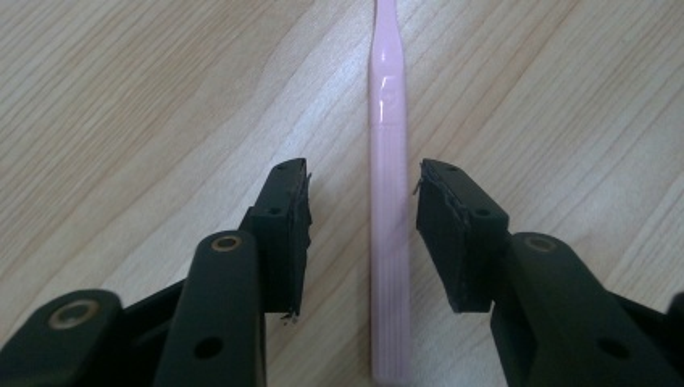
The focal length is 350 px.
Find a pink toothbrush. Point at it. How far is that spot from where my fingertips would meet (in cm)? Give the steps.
Where the fingertips would meet: pixel (373, 199), depth ≈ 11.2 cm
Pink toothbrush: pixel (391, 278), depth ≈ 12.3 cm
Ahead = object depth − fingertip depth = 12.3 − 11.2 = 1.1 cm
Right of the fingertips ≈ 0.7 cm
Down from the fingertips ≈ 2.8 cm
Straight-line distance = √(ahead² + right² + down²) = √(1.1² + 0.7² + 2.8²) = 3.1 cm
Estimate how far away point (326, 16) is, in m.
0.13
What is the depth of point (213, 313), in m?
0.06
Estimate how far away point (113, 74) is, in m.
0.12
